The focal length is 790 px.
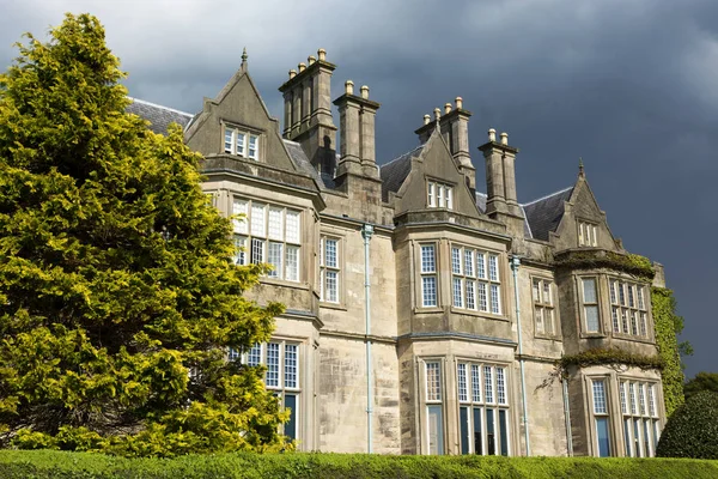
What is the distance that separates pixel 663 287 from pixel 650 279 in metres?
2.43

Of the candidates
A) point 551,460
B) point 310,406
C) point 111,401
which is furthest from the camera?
point 310,406

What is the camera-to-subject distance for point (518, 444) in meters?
23.1

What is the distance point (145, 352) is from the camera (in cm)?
1331

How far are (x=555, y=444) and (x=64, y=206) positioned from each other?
61.5ft

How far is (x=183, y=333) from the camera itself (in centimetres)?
1315

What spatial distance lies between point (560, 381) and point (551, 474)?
11.1 metres

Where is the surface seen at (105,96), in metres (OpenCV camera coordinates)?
(-4.46, -2.52, 13.88)

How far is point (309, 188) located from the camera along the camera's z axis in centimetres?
2077

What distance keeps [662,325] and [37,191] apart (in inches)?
927

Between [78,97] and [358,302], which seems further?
[358,302]

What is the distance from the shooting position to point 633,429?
26.4 metres

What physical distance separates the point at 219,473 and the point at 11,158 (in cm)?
645

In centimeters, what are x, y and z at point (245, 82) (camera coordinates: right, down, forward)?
(-309, -430, 2150)

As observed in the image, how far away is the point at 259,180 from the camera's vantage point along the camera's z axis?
782 inches

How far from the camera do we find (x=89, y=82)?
1383cm

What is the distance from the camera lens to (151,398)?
12992 mm

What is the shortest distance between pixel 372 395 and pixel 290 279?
4391 mm

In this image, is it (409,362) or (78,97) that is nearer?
(78,97)

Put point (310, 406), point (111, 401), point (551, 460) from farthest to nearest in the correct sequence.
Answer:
1. point (310, 406)
2. point (551, 460)
3. point (111, 401)

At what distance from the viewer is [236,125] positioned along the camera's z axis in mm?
20859

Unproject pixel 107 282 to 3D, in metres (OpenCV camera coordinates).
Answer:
(-4.06, 0.69, 12.70)
